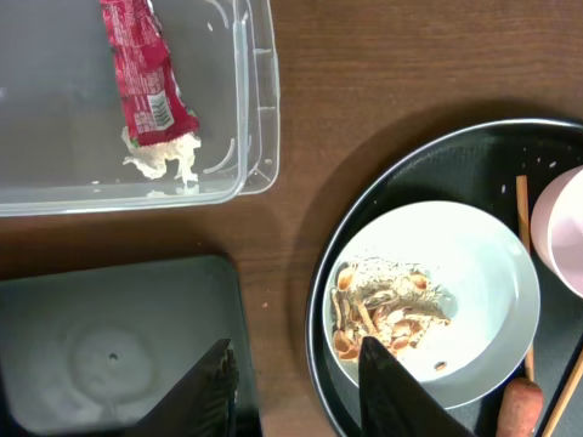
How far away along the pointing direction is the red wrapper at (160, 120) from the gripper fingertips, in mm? 235
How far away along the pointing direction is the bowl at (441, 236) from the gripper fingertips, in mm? 230
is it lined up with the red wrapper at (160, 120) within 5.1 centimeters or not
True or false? false
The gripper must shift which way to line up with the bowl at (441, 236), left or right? right
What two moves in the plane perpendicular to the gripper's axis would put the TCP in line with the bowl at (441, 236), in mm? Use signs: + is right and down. 122, 91
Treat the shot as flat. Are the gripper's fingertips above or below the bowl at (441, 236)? below
